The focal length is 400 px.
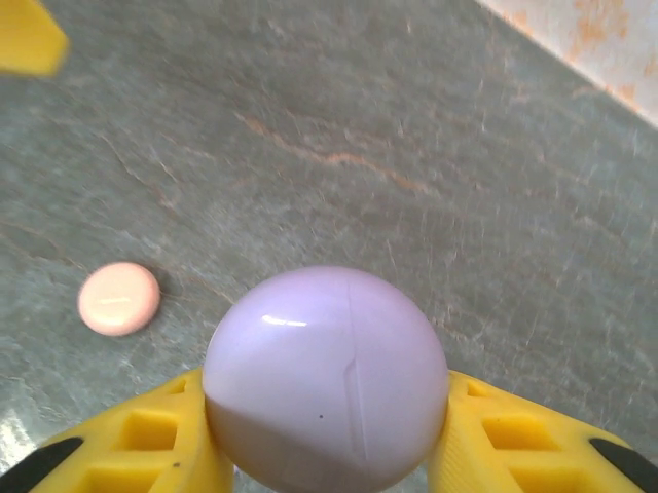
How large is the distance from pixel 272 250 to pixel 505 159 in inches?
8.81

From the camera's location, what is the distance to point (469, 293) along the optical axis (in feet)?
0.996

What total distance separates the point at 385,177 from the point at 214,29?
0.233 m

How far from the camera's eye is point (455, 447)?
0.061 metres

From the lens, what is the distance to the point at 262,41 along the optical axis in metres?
0.397

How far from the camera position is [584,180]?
36.0cm

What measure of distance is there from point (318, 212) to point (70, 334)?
192 millimetres

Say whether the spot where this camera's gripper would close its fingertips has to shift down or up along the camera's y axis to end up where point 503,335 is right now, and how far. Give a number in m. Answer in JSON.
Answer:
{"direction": "down", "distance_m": 0.032}

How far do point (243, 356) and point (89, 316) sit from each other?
0.230m

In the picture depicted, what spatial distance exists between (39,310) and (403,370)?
291mm

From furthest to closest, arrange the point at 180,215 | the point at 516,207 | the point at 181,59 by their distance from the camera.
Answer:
1. the point at 181,59
2. the point at 516,207
3. the point at 180,215

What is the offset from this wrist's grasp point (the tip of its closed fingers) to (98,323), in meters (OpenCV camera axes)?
(-0.150, 0.016, 0.161)

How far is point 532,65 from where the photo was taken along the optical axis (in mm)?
419

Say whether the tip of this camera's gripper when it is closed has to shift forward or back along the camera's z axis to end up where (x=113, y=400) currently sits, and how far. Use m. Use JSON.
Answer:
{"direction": "forward", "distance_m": 0.158}

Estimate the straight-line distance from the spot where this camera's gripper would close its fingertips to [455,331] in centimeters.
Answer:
21.8

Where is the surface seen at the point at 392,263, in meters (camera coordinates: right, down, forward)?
(0.045, 0.016, 0.308)

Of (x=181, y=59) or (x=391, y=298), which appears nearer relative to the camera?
(x=391, y=298)

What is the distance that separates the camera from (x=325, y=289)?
0.249ft

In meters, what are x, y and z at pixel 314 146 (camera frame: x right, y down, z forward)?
(-0.016, -0.084, 0.348)

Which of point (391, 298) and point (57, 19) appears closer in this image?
point (391, 298)

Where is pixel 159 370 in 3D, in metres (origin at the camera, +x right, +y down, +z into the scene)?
(-0.113, 0.083, 0.261)

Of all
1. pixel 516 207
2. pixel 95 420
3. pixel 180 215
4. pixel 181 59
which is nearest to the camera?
pixel 95 420

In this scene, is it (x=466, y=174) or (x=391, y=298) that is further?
(x=466, y=174)

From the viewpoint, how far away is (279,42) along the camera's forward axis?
1.307 ft

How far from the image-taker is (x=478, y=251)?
320 millimetres

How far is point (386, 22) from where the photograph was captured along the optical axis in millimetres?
426

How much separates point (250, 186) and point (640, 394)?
0.327 m
